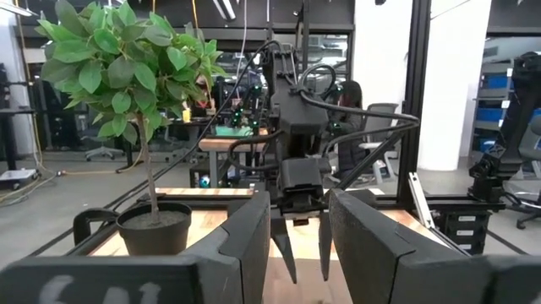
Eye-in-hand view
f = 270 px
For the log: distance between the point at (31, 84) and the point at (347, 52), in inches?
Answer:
Around 210 inches, point to point.
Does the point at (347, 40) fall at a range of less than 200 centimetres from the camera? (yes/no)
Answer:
no
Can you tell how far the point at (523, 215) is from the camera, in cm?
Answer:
I'd say 319 centimetres.
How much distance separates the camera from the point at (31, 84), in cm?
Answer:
Somewhere near 441 centimetres.
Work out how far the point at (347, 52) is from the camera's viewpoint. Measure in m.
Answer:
4.90 metres.
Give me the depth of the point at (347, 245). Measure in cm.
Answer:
Its depth is about 9 centimetres.
